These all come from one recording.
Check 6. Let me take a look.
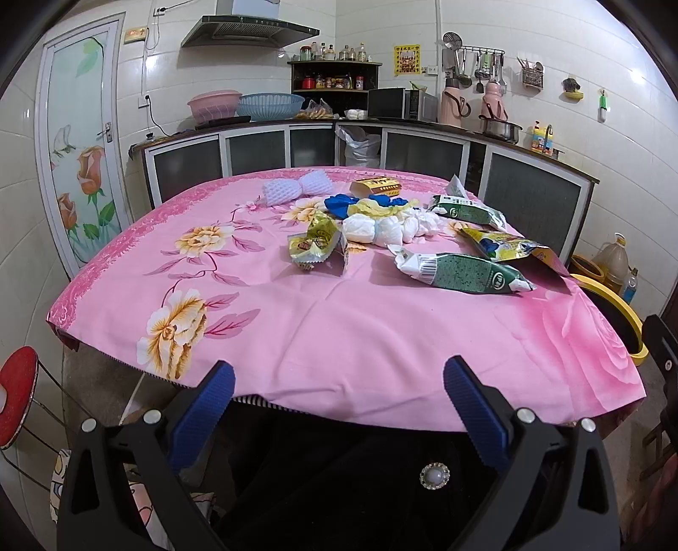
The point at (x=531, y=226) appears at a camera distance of 1.10 m.
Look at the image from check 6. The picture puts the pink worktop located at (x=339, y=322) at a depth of 0.21 m.
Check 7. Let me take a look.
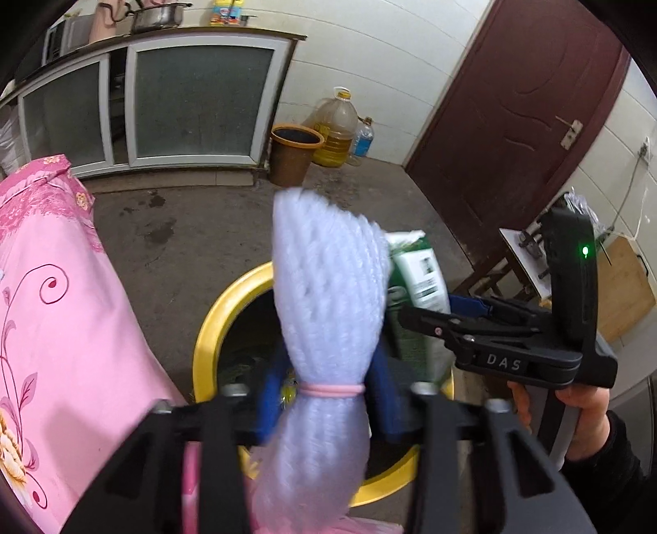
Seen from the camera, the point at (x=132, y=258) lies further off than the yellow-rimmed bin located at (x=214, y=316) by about 0.48 m.
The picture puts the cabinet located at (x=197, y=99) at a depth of 0.67 m.
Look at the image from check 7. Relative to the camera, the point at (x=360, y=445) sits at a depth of 0.08 m.
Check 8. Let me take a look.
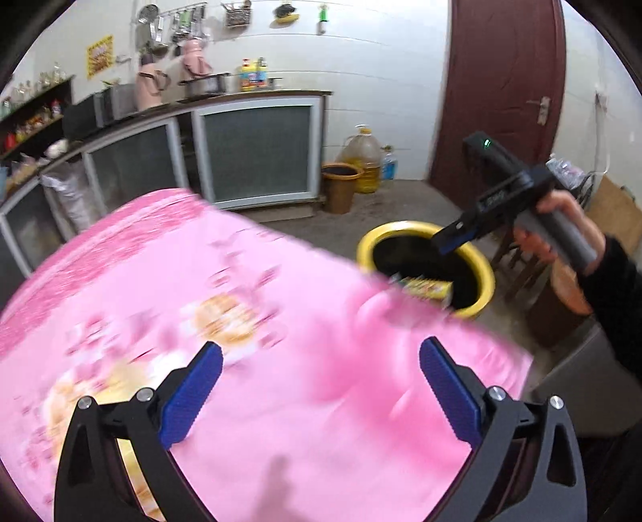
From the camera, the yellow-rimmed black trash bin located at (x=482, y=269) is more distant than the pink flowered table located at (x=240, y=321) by 0.15 m.
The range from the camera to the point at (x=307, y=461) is 0.16 m.
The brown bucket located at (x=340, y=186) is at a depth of 1.36 m.
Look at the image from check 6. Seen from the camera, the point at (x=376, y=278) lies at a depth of 0.27 m.
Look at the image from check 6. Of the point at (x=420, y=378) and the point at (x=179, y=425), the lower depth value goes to the point at (x=179, y=425).
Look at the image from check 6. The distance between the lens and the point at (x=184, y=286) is 0.25 m.
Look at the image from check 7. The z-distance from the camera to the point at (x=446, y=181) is 1.46 m.
